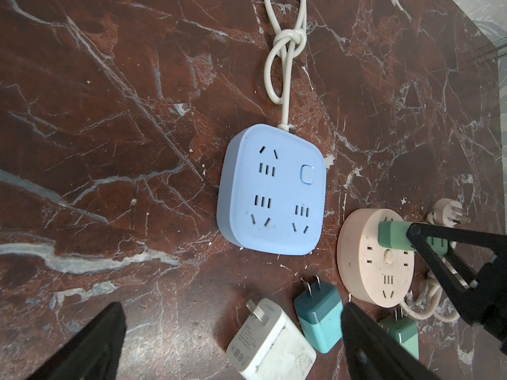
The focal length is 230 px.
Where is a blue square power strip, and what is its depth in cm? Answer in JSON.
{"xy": [271, 193], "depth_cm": 19.2}
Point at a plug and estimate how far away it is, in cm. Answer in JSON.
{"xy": [271, 354], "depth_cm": 18.1}
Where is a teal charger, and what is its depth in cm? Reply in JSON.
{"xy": [317, 304], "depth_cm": 21.5}
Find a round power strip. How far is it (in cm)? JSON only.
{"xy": [375, 269], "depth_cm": 25.0}
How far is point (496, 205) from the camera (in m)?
0.499
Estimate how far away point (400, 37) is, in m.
0.361
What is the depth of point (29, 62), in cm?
15.0
